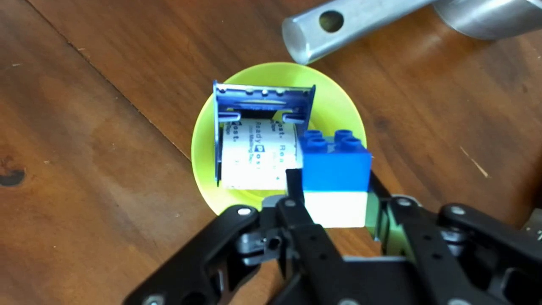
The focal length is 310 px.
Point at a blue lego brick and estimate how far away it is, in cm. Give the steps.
Location: (337, 158)
Edge pixels: (303, 161), (371, 160)
Size in pixels = √((371 − 303)² + (161 − 160)²) = 68 px
Real size ≈ 3.1 cm
Distance = focal length × real size / size in pixels = 310 × 3.1 / 68 = 14.1 cm
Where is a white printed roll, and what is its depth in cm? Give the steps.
Location: (258, 140)
Edge pixels: (259, 189), (261, 119)
Size in pixels = √((261 − 259)² + (189 − 119)²) = 70 px
Real size ≈ 4.6 cm
Distance = focal length × real size / size in pixels = 310 × 4.6 / 70 = 20.4 cm
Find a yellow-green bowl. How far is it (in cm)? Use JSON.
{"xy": [333, 115], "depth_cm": 23.6}
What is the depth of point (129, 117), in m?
0.24
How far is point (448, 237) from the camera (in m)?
0.12
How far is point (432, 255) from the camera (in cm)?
8.8
